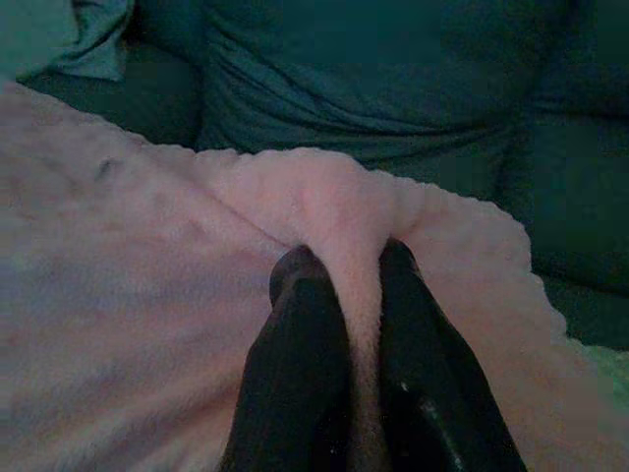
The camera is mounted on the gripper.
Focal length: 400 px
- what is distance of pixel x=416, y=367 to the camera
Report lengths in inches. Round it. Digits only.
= 2
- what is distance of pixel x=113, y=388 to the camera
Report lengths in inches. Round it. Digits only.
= 3
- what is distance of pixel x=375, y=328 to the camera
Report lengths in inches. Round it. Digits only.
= 3
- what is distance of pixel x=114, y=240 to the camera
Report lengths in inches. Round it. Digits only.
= 4
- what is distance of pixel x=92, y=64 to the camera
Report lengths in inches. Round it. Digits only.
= 22
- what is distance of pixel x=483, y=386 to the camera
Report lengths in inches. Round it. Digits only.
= 2
